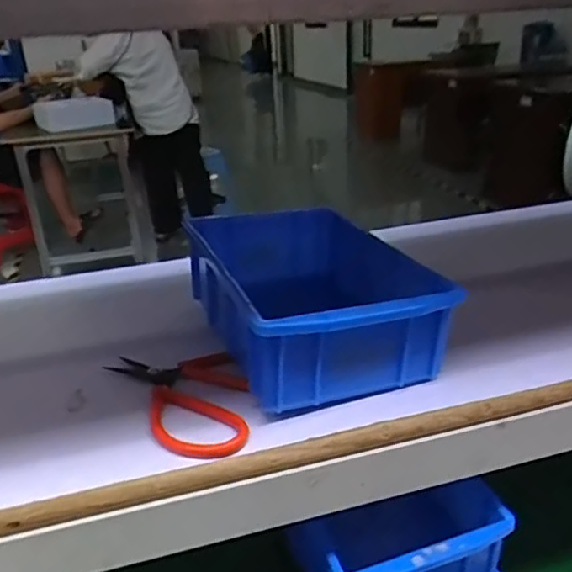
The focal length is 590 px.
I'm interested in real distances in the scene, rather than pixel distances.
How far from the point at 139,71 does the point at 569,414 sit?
8.815 feet

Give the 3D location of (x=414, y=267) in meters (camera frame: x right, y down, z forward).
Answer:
(0.086, -0.013, 0.395)

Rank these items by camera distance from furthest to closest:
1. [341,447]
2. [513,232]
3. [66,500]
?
[513,232]
[341,447]
[66,500]

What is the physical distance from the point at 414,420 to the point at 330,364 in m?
0.06

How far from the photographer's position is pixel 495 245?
661mm

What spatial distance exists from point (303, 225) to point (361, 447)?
0.21 m

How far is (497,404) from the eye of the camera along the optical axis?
35.6 cm

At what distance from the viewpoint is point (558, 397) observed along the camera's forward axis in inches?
14.38

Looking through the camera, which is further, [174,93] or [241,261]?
[174,93]

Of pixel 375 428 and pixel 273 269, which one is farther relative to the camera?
pixel 273 269

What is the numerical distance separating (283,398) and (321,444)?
1.32 inches

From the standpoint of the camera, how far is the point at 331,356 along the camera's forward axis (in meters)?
0.33

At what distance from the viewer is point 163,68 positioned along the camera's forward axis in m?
2.72

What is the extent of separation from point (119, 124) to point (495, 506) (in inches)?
98.71

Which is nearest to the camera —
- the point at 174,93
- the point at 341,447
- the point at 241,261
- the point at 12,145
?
the point at 341,447

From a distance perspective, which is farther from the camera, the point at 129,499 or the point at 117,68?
the point at 117,68

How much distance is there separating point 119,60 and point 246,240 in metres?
2.43

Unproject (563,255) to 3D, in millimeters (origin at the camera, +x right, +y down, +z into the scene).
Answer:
(285, -32, 606)

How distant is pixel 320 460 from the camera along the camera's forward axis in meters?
0.34

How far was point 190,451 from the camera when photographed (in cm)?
32.4

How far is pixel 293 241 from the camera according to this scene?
493 mm

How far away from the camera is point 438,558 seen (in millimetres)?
382

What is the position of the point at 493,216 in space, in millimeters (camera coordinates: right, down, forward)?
(221, -74, 628)
